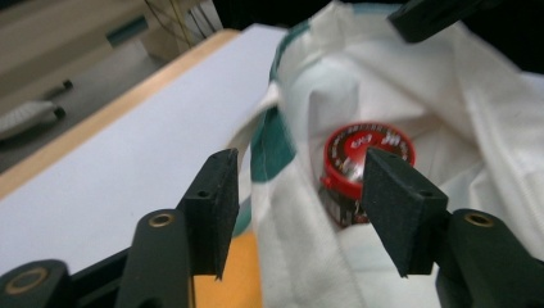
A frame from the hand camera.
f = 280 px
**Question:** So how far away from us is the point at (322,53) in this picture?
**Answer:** about 264 millimeters

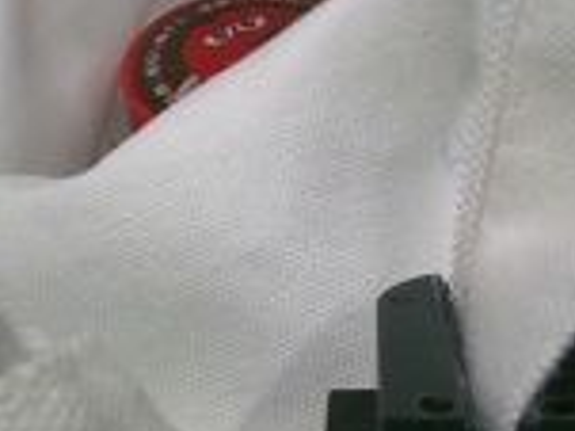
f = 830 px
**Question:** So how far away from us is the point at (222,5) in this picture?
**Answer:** about 221 millimeters

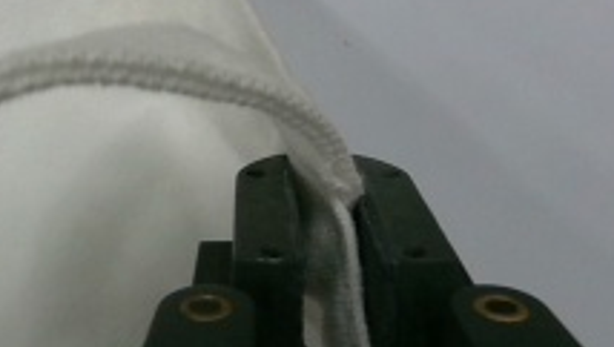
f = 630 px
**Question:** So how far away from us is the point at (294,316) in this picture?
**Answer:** about 78 millimeters

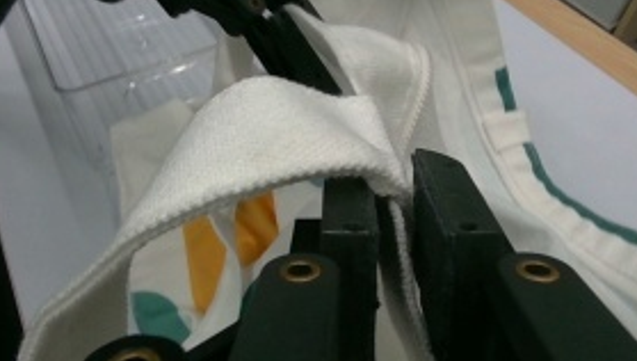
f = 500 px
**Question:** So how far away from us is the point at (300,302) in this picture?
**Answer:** about 64 millimeters

